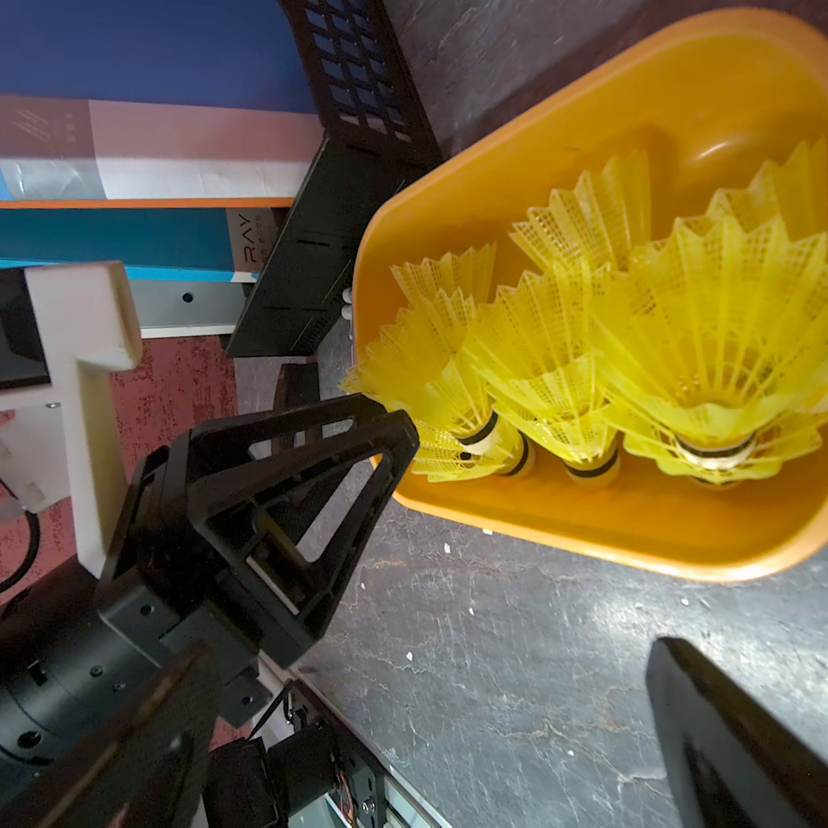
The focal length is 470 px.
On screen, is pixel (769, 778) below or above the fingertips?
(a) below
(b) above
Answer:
a
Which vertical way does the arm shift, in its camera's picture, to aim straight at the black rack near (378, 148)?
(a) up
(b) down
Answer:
a
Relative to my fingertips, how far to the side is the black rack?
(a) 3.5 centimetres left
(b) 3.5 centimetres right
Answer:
a
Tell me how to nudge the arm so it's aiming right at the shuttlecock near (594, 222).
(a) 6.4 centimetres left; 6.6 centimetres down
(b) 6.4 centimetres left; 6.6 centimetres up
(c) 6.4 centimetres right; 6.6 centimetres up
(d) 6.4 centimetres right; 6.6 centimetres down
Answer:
c
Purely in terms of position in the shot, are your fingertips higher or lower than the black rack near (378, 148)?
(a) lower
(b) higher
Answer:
a
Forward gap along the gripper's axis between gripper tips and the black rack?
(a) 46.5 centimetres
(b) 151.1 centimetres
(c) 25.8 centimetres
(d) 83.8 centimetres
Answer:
c
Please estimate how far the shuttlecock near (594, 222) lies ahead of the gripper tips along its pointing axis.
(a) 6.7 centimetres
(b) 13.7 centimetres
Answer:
b
